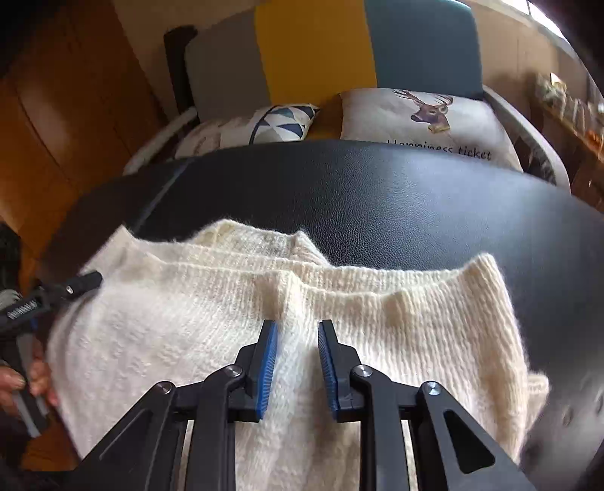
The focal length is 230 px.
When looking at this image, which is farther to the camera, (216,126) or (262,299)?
(216,126)

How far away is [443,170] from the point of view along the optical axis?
23.2 cm

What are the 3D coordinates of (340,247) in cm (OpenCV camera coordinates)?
(3.9, -1.4, 20.8)

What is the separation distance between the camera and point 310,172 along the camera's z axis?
0.284 meters

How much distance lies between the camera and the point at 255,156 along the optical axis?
1.148 ft

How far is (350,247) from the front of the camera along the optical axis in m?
0.205

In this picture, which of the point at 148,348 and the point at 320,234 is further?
the point at 320,234

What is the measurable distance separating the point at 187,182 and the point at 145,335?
1.032 feet

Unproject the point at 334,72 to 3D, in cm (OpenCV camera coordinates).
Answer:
(12.1, -61.6, 55.9)

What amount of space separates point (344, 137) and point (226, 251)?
518 mm

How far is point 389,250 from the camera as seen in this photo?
0.633ft

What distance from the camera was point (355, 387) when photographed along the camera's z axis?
7.3 cm

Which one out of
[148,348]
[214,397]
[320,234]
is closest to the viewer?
[214,397]

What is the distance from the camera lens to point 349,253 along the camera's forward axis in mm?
202

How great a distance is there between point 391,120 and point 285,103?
423 millimetres

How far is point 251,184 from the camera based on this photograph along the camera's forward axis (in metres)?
0.303

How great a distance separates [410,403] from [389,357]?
57 mm

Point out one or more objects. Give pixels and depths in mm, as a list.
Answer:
- triangle-pattern pillow (287, 123): 603 mm
- deer-print pillow (423, 113): 435 mm
- cream knitted sweater (396, 332): 125 mm
